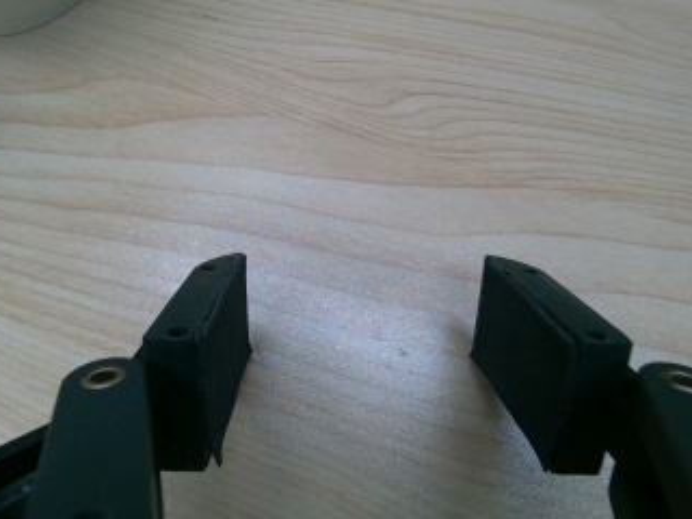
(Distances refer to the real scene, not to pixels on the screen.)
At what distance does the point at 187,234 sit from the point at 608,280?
110mm

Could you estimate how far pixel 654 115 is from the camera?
15.5 cm

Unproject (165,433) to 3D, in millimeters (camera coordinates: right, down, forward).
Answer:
(-25, 24, 64)

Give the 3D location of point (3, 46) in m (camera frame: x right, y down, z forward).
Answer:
(-0.122, -0.076, 0.160)

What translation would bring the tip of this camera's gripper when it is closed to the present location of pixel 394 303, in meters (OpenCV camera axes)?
(0.008, 0.004, 0.003)

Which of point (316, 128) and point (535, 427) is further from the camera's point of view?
point (316, 128)

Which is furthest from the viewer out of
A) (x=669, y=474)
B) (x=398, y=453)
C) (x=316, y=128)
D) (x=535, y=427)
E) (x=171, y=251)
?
(x=316, y=128)

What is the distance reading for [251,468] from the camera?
9.5cm

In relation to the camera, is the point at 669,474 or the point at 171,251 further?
the point at 171,251

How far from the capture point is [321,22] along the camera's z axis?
17.3cm

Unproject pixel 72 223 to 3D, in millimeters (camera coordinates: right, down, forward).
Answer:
(-74, -10, 123)

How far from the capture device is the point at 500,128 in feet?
0.49

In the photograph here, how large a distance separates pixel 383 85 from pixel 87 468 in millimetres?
141

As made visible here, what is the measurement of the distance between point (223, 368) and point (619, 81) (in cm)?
16.3

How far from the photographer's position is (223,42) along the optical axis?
16.5cm

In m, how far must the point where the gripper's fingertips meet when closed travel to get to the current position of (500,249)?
0.04

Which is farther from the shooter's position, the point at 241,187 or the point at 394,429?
the point at 241,187

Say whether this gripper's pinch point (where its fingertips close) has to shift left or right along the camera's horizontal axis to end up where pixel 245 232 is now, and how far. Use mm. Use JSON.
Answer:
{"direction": "left", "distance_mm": 30}

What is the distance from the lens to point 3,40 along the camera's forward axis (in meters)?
0.16

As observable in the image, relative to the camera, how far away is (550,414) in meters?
0.07

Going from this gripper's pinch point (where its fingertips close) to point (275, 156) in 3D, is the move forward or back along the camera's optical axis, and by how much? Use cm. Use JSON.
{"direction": "forward", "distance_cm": 2.6}

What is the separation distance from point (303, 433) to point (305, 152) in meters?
0.08

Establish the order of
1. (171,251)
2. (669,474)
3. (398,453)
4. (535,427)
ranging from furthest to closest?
1. (171,251)
2. (398,453)
3. (535,427)
4. (669,474)

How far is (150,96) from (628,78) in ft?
0.53

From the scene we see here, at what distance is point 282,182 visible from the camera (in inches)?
5.26

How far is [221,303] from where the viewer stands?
73mm

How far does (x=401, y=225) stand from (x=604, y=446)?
74 mm
